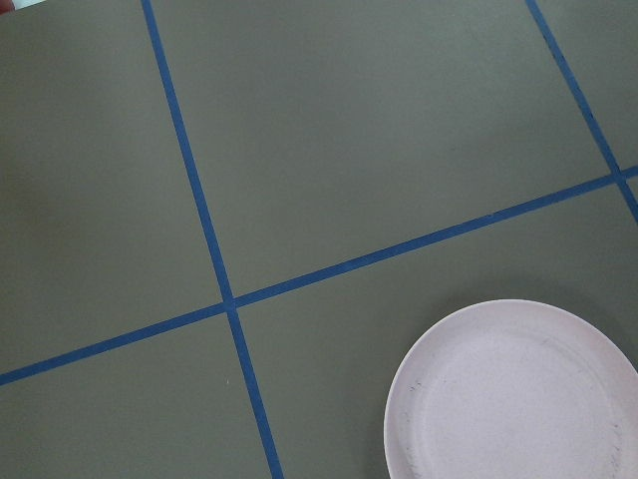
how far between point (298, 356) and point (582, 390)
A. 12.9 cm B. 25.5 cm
B
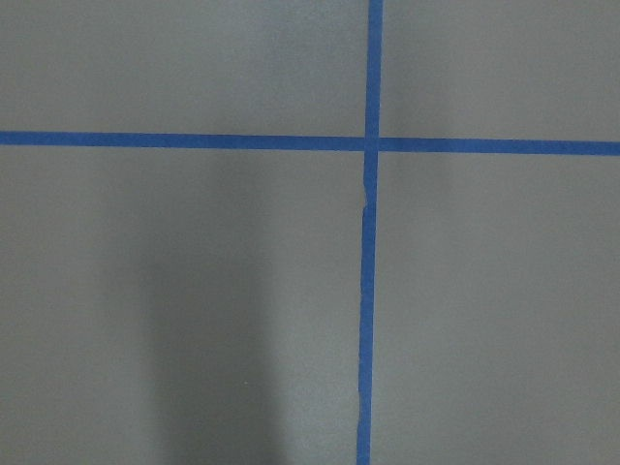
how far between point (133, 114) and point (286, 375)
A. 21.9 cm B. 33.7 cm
A
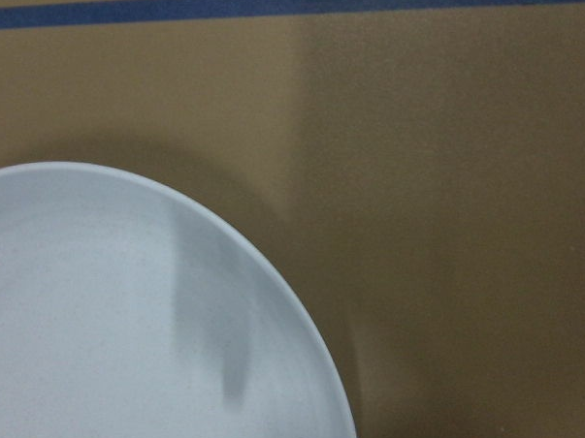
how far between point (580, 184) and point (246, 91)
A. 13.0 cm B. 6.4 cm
A
